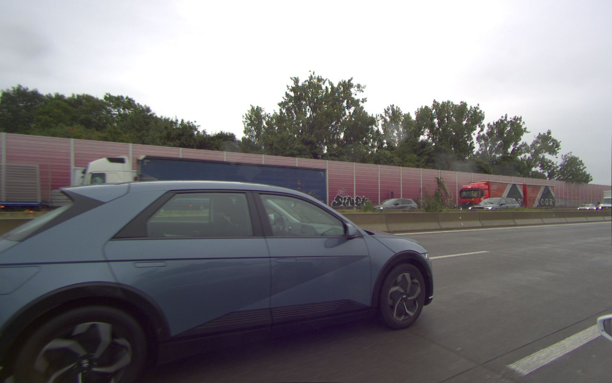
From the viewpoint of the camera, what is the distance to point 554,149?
72.7 metres

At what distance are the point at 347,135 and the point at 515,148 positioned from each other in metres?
40.7

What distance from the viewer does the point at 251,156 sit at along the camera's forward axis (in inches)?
1264

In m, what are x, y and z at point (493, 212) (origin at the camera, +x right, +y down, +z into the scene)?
(10.77, 1.03, 18.29)

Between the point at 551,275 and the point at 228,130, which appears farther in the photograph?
the point at 228,130

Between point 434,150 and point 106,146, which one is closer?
point 106,146

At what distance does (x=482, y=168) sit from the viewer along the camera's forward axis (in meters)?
58.0

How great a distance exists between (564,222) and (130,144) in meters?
32.4

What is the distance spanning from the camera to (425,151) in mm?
51469

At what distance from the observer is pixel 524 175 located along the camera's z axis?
59.3m

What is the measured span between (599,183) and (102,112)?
109383 mm

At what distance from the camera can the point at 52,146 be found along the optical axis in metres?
24.1

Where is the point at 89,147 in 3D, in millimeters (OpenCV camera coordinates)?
(-17621, -3535, 25275)

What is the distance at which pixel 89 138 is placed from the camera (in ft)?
83.0

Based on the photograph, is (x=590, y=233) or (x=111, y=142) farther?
(x=111, y=142)

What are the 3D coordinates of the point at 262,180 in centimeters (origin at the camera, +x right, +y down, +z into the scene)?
(-335, -91, 2309)

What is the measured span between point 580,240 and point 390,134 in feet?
207

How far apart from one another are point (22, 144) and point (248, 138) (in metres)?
44.1

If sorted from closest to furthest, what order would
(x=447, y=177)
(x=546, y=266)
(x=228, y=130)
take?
(x=546, y=266) < (x=228, y=130) < (x=447, y=177)

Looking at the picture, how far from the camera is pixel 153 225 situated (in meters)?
2.44

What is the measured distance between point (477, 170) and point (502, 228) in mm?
47423

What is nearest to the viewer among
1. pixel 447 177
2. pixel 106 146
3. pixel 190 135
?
pixel 106 146

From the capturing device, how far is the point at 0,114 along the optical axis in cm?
5292
